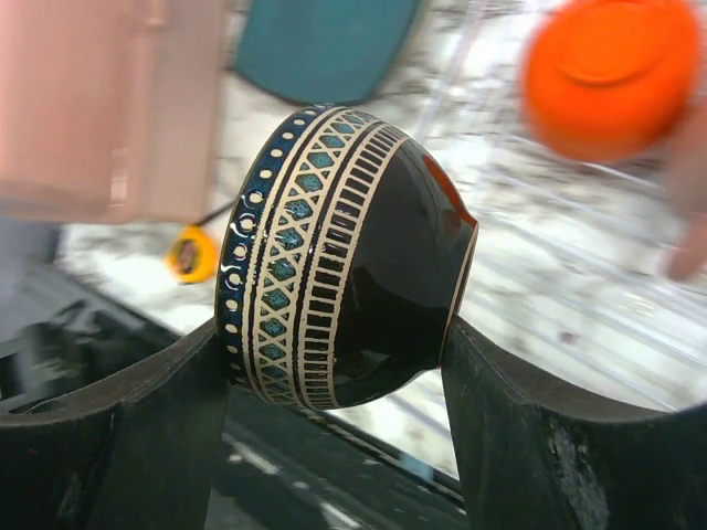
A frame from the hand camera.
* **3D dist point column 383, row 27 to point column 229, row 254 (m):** 0.32
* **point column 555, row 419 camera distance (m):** 0.06
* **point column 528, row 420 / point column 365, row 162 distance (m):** 0.07
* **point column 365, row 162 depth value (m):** 0.12
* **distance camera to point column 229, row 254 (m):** 0.11
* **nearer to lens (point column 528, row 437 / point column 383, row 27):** point column 528, row 437
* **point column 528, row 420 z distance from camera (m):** 0.07
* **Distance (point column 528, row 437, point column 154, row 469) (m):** 0.07
